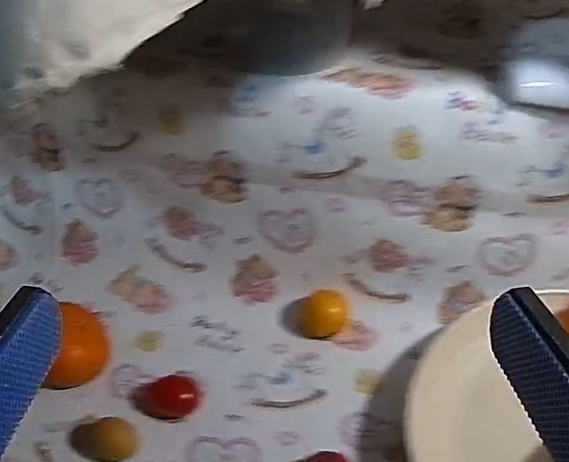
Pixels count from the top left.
the spot at pixel column 191, row 147 camera range (metres):
0.30
the spot at pixel column 7, row 354 distance from lens (metres):
0.08
d_depth(the spot at pixel column 123, row 5, the spot at pixel column 563, row 353) (metres):
0.09
distance the spot at pixel column 123, row 5 to the spot at pixel column 191, row 147 (metres):
0.12
the spot at pixel column 183, row 60 depth (metres):
0.29
depth reading for the spot at pixel column 205, row 419 (metres):
0.26
the spot at pixel column 63, row 427 z-depth (metres):
0.25
the spot at pixel column 205, row 419–the spot at pixel column 563, row 353 distance (metres):
0.22
